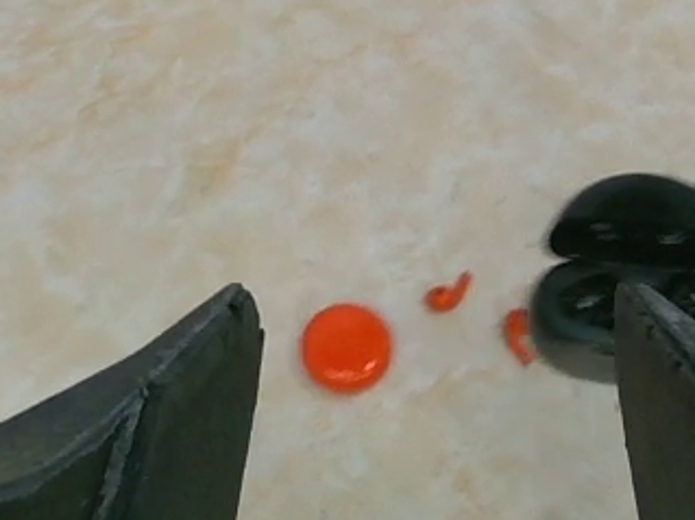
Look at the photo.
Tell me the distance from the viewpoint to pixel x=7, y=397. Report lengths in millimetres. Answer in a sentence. From the viewpoint of this photo, pixel x=7, y=397 is 458 millimetres away.
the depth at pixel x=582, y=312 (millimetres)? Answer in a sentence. Measured from the camera, pixel x=582, y=312 is 185 millimetres away.
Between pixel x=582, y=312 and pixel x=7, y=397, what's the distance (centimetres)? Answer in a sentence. The distance of pixel x=582, y=312 from pixel x=7, y=397 is about 35.8 centimetres.
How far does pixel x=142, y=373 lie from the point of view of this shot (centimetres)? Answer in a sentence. Pixel x=142, y=373 has a depth from the camera of 10.5 centimetres.
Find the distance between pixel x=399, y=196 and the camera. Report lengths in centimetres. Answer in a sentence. The distance between the lens and pixel x=399, y=196 is 52.5 centimetres.
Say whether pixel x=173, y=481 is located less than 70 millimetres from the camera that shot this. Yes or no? No
